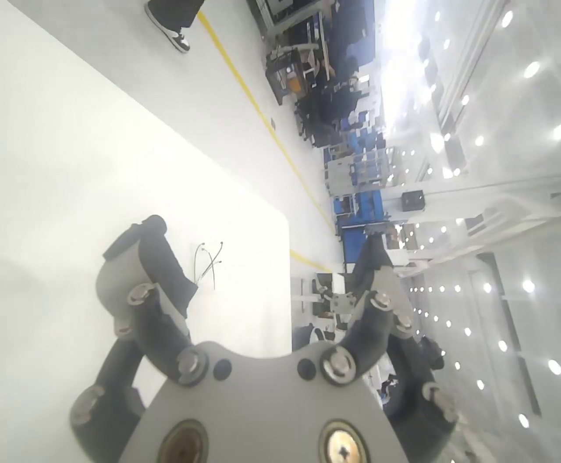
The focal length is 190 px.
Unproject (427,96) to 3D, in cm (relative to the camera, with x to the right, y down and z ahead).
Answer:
(345.8, -291.8, 428.5)

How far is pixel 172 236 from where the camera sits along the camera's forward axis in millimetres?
342

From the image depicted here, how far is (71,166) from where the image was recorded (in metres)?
0.232

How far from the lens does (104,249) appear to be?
25.0 cm

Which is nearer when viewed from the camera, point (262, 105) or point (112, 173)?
point (112, 173)

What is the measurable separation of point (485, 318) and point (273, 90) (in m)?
6.398

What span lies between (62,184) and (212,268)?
26.4 centimetres

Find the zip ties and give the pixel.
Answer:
(212, 263)

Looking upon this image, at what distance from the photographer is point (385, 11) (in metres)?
3.552

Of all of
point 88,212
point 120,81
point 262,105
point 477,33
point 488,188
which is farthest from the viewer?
point 488,188

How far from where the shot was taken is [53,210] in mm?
213

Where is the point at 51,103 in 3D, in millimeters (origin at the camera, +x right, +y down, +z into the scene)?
(-251, -146, 225)

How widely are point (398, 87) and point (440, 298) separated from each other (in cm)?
564.4

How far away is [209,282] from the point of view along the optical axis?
41.0 centimetres

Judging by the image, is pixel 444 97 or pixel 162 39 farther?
pixel 444 97

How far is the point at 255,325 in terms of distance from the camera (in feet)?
1.804

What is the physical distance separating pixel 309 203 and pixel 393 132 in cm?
296.7

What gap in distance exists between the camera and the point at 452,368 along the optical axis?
15.688ft
